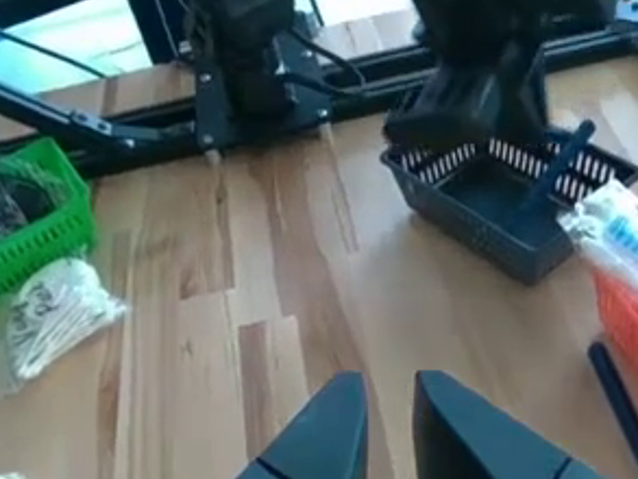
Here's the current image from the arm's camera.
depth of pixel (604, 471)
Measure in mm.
About 397 millimeters
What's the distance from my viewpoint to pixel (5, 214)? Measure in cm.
About 59 centimeters
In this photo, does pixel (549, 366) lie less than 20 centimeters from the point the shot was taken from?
No
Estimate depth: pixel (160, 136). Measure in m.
About 0.68 meters
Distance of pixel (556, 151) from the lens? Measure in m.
About 0.53 meters
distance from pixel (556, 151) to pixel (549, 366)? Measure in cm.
About 17 centimeters
